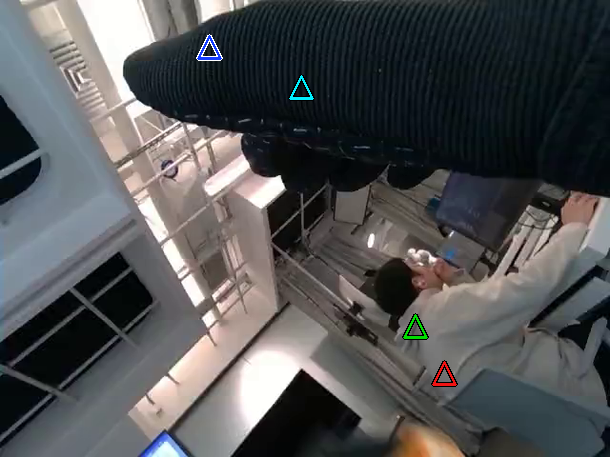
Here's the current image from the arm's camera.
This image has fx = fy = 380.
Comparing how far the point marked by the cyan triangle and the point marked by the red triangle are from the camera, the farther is the point marked by the red triangle.
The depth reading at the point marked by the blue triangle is 76 mm.
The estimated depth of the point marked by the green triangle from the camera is 1130 mm.
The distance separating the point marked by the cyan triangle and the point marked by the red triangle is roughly 1129 mm.
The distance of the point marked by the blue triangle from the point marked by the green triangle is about 1157 mm.
